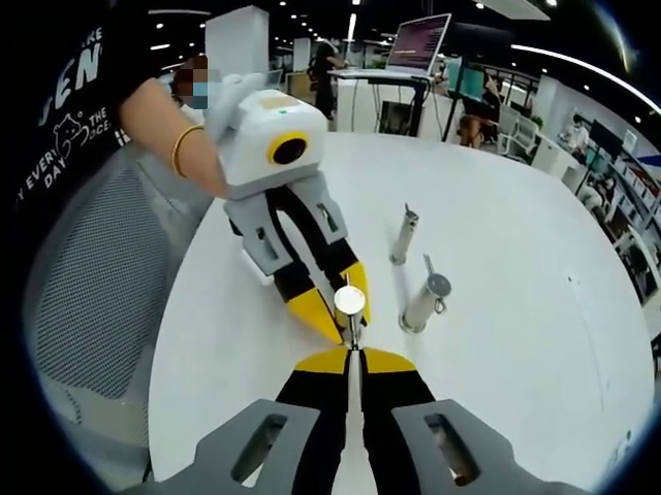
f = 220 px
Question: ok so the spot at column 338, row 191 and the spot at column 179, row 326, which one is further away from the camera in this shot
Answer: the spot at column 338, row 191

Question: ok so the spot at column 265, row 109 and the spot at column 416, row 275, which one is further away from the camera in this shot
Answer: the spot at column 416, row 275

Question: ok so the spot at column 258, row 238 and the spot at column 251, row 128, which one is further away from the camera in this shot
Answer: the spot at column 258, row 238

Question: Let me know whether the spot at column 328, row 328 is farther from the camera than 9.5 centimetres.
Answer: yes

